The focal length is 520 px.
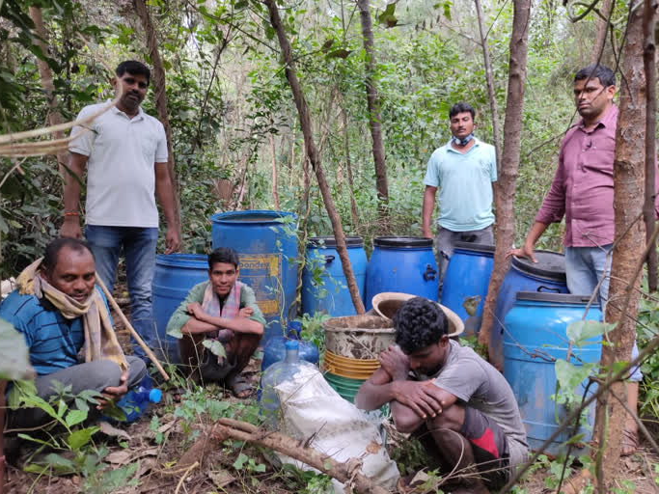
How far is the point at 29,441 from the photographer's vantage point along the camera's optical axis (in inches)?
83.8

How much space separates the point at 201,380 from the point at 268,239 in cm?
99

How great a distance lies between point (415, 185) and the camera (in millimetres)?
6014

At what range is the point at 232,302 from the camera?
2959mm

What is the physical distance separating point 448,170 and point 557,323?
1780mm

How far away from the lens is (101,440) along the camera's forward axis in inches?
91.2

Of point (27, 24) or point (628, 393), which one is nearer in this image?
point (27, 24)

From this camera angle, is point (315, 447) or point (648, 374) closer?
point (315, 447)

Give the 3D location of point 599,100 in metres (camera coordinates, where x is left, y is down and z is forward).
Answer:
(-1.36, -0.73, 2.59)

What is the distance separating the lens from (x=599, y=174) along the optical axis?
261cm

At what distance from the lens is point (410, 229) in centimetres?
544

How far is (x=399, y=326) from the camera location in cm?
206

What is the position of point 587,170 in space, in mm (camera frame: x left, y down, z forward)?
(-1320, -393, 2645)

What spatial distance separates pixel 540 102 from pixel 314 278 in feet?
17.7

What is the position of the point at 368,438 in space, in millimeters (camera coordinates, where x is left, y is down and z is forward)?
(-158, 782, 2116)

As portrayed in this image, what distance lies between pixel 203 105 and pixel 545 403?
13.4ft

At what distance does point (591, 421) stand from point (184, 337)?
2.07m

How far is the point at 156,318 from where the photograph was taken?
3.17 m

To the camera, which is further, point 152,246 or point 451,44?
point 451,44

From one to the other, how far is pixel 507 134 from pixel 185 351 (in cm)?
209

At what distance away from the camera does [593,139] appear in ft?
8.61

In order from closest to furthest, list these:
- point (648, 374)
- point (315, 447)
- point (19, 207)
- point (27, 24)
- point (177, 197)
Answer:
1. point (27, 24)
2. point (315, 447)
3. point (648, 374)
4. point (19, 207)
5. point (177, 197)

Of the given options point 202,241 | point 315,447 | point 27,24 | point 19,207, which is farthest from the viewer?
point 202,241
